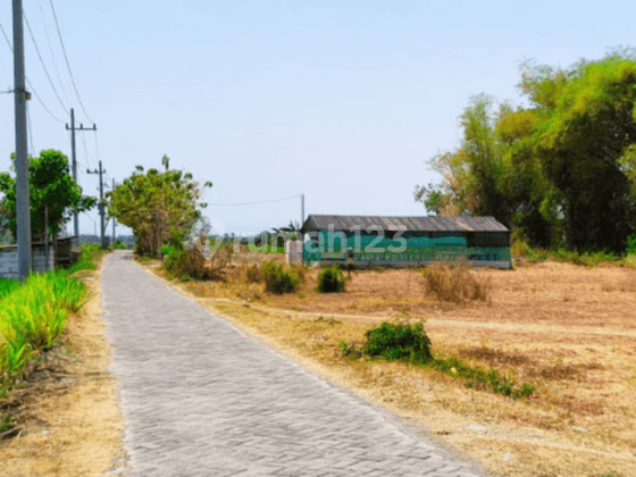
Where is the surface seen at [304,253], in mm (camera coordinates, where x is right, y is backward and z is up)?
(-818, -39743, -951)

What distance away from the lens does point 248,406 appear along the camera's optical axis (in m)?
6.46

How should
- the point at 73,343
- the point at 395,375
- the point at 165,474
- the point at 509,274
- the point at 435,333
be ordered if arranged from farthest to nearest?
1. the point at 509,274
2. the point at 435,333
3. the point at 73,343
4. the point at 395,375
5. the point at 165,474

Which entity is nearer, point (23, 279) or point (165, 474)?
point (165, 474)

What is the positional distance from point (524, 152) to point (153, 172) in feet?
99.8

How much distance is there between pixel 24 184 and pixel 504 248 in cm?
3389

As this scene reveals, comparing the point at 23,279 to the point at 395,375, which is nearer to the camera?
the point at 395,375

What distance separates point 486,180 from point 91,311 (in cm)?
4372

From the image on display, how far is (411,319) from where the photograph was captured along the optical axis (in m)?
14.7

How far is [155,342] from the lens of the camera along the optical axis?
10626 mm

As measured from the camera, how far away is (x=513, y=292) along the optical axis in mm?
22387

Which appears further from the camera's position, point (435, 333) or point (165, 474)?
point (435, 333)

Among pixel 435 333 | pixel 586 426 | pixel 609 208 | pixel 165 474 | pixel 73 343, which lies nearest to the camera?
pixel 165 474

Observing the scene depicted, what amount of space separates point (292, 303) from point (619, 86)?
32010 mm

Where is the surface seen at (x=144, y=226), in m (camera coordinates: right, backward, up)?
(-14.78, -54.36, 1.01)

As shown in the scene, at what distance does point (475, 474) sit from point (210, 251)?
76.7 feet

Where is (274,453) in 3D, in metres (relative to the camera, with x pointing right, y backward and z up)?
(-0.34, -4.97, -1.67)

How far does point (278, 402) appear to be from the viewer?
663cm

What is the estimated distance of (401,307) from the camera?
17.3m

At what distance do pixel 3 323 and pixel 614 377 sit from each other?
8379mm

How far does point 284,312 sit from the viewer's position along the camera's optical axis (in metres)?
16.3

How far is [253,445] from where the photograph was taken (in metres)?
5.15

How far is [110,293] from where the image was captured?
20262 millimetres
